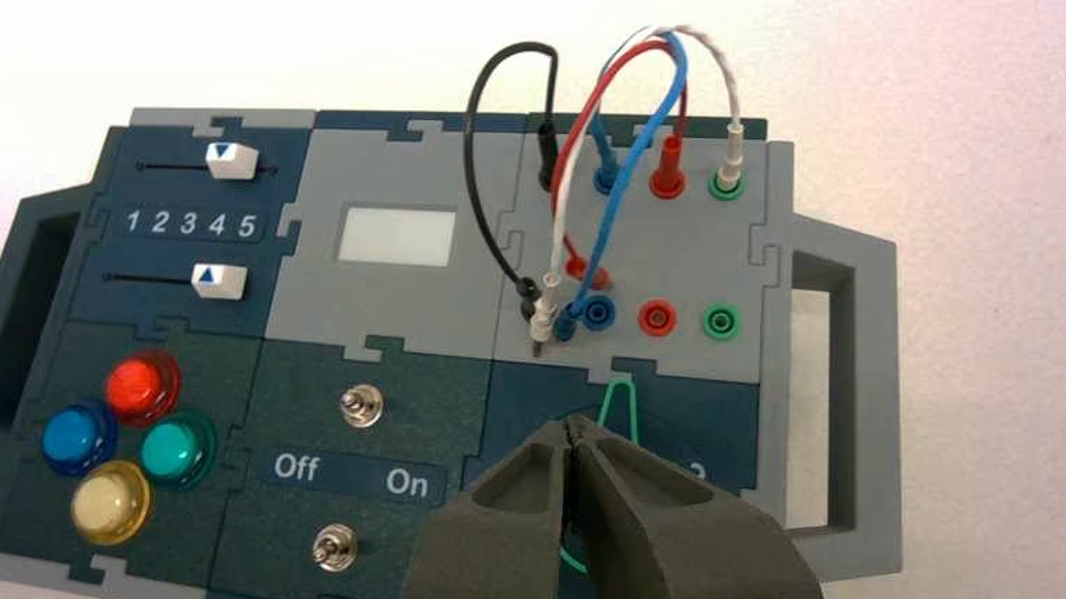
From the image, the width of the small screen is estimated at 2.5cm.
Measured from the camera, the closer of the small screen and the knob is the knob.
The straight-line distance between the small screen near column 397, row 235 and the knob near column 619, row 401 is 11.7cm.
